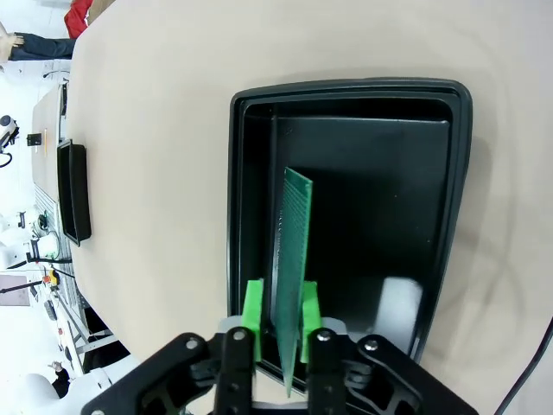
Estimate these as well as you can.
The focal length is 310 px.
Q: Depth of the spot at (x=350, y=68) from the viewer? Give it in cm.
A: The spot at (x=350, y=68) sits about 16.7 centimeters away.
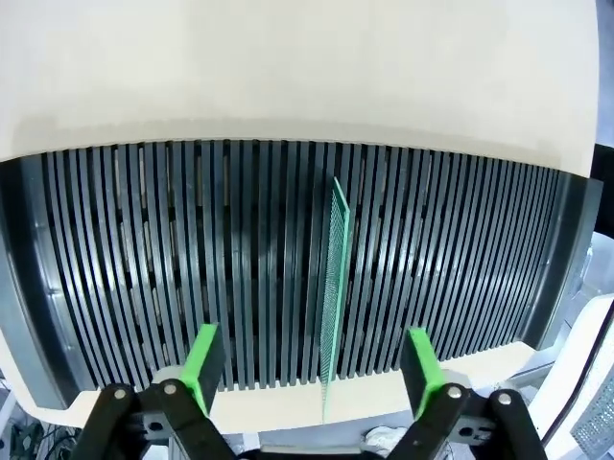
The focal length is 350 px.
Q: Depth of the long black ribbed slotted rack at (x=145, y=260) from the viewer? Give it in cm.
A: The long black ribbed slotted rack at (x=145, y=260) sits about 19.0 centimeters away.
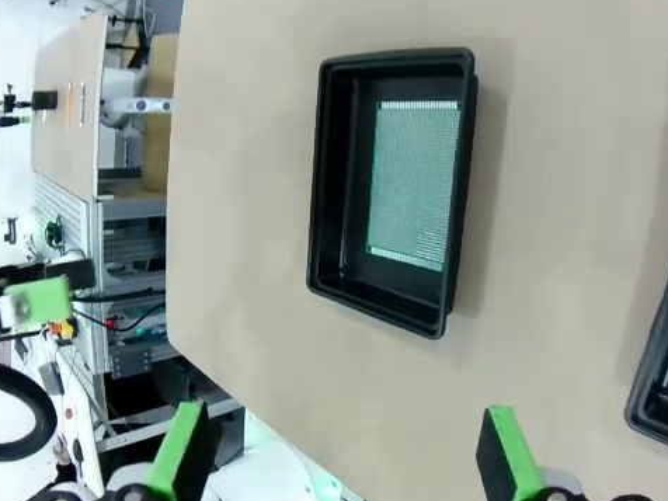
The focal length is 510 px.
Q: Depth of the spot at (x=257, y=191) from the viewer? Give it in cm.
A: The spot at (x=257, y=191) sits about 50.5 centimeters away.
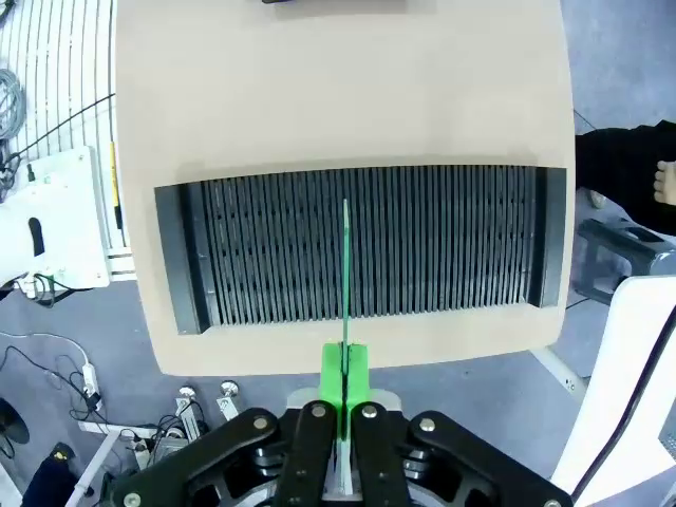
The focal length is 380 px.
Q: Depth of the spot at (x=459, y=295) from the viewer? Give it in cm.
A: The spot at (x=459, y=295) sits about 45.0 centimeters away.
